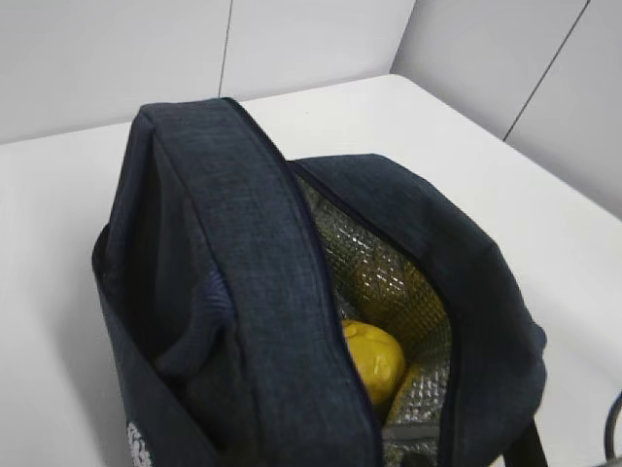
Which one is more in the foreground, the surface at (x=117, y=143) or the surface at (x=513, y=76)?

The surface at (x=117, y=143) is closest.

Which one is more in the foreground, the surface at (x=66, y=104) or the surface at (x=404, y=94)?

The surface at (x=66, y=104) is closest.

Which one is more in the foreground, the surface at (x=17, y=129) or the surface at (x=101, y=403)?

The surface at (x=101, y=403) is closest.

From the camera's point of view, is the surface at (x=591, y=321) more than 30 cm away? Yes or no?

yes

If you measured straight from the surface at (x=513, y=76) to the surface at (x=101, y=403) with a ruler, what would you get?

Around 61.1 cm, point to point.

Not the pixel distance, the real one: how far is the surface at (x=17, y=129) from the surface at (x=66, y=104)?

Around 4.7 cm, point to point.

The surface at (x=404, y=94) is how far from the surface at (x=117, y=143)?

That's roughly 37.1 cm.

